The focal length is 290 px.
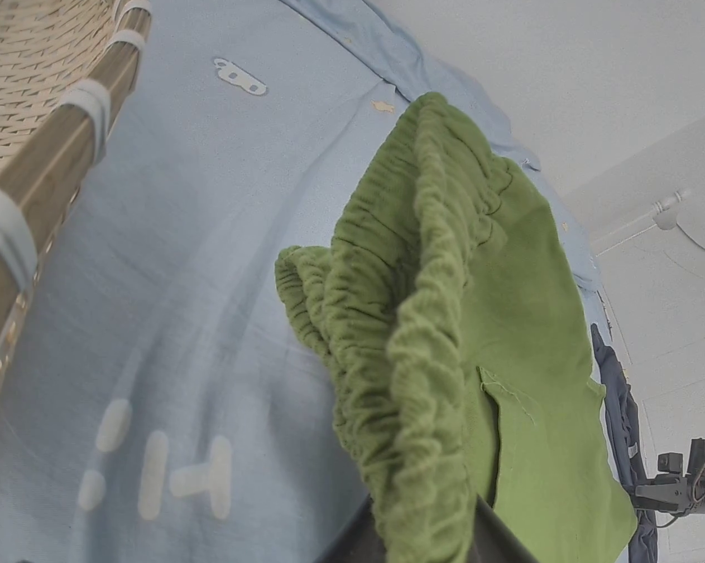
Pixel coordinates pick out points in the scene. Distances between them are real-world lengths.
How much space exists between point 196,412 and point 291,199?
4.79 inches

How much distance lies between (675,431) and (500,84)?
5.250ft

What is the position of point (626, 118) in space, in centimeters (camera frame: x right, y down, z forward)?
(133.5, -95.3, 100.7)

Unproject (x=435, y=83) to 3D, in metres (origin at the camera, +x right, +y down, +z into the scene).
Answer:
(0.123, -0.346, 0.445)

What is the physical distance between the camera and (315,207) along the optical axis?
0.18 meters

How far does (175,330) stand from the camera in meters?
0.10

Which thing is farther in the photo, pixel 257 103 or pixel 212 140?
pixel 257 103

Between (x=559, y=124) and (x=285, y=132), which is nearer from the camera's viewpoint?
(x=285, y=132)

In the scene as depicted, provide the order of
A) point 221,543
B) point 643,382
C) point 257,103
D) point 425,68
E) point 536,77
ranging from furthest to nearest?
1. point 536,77
2. point 643,382
3. point 425,68
4. point 257,103
5. point 221,543

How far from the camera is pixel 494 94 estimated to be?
3.929ft

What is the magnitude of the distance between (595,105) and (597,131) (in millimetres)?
152

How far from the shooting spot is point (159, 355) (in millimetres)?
92

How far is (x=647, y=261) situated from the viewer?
0.77m

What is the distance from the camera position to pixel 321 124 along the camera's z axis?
9.21 inches

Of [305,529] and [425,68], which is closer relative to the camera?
[305,529]

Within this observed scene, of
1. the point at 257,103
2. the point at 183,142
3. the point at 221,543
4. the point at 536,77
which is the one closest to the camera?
the point at 221,543

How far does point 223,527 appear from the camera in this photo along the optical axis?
0.07m

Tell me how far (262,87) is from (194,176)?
12.5 cm

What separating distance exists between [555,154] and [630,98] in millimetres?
520

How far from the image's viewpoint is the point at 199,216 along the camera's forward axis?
0.13 m

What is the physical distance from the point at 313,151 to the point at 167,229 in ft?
0.40

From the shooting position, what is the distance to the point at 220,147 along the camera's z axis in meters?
0.16

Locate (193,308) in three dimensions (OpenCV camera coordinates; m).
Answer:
(-0.061, 0.008, 0.107)
